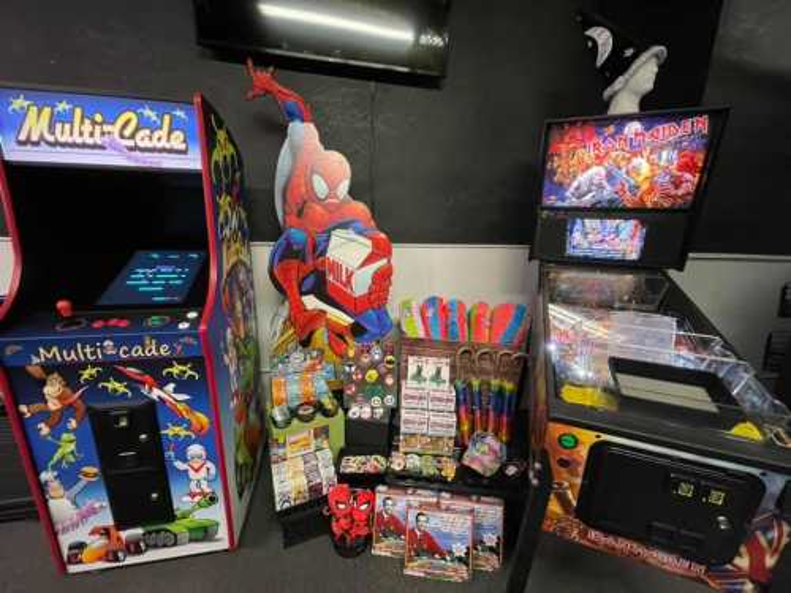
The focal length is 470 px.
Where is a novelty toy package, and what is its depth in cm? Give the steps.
Pixel: (439, 543)
Opposite edges: (424, 505), (454, 581)
Size in the image = √((454 − 424)² + (581 − 505)²) = 82 px
True size ≈ 23.0 cm
Distance = focal length × true size ÷ size in the image = 470 × 23.0 ÷ 82 = 131.8 cm
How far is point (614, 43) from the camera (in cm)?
139.0
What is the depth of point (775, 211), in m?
1.760
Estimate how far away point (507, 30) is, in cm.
156.8
